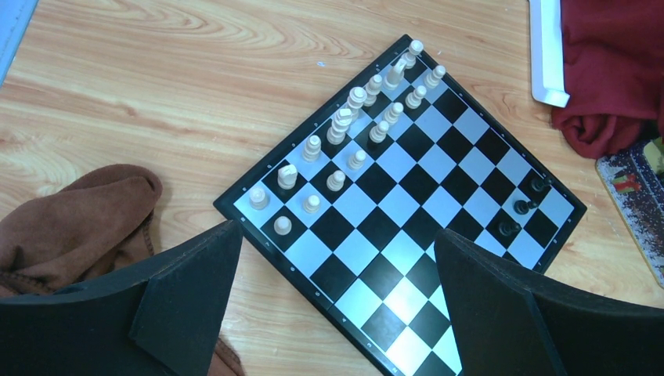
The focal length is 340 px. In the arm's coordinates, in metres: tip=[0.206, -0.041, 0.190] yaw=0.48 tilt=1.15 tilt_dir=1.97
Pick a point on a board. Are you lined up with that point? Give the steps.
Board: at (448, 172)
Where the gripper would land if lowered straight down: (306, 258)
Error right in the picture ≈ 0.142 m
Error up in the picture ≈ 0.092 m
Picture right, in the arm's axes = (cos(yaw), sin(yaw)) = (cos(0.48), sin(0.48)) = (0.887, 0.462)
Picture up, in the arm's axes = (-sin(yaw), cos(yaw)) = (-0.462, 0.887)
Move = error right · picture right + error up · picture up = 0.142 · (0.887, 0.462) + 0.092 · (-0.462, 0.887) = (0.083, 0.147) m
Goal = tip + move = (0.206, -0.041) + (0.083, 0.147) = (0.289, 0.106) m
Distance to move = √(0.083² + 0.147²) = 0.169 m
Lined up (within 0.02 m)? 0.169 ≥ 0.02, so no
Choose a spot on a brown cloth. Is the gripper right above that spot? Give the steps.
Brown cloth: at (74, 234)
Where the gripper would land if lowered straight down: (306, 258)
Error right in the picture ≈ -0.186 m
Error up in the picture ≈ 0.010 m
Picture right, in the arm's axes = (cos(yaw), sin(yaw)) = (cos(0.48), sin(0.48)) = (0.887, 0.462)
Picture up, in the arm's axes = (-sin(yaw), cos(yaw)) = (-0.462, 0.887)
Move = error right · picture right + error up · picture up = -0.186 · (0.887, 0.462) + 0.010 · (-0.462, 0.887) = (-0.170, -0.077) m
Goal = tip + move = (0.206, -0.041) + (-0.170, -0.077) = (0.036, -0.118) m
Distance to move = √((-0.170)² + (-0.077)²) = 0.187 m
Lined up (within 0.02 m)? 0.187 ≥ 0.02, so no
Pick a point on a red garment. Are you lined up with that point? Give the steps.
Red garment: at (611, 29)
Where the gripper would land if lowered straight down: (306, 258)
Error right in the picture ≈ 0.312 m
Error up in the picture ≈ 0.247 m
Picture right, in the arm's axes = (cos(yaw), sin(yaw)) = (cos(0.48), sin(0.48)) = (0.887, 0.462)
Picture up, in the arm's axes = (-sin(yaw), cos(yaw)) = (-0.462, 0.887)
Move = error right · picture right + error up · picture up = 0.312 · (0.887, 0.462) + 0.247 · (-0.462, 0.887) = (0.163, 0.363) m
Goal = tip + move = (0.206, -0.041) + (0.163, 0.363) = (0.369, 0.322) m
Distance to move = √(0.163² + 0.363²) = 0.398 m
Lined up (within 0.02 m)? 0.398 ≥ 0.02, so no
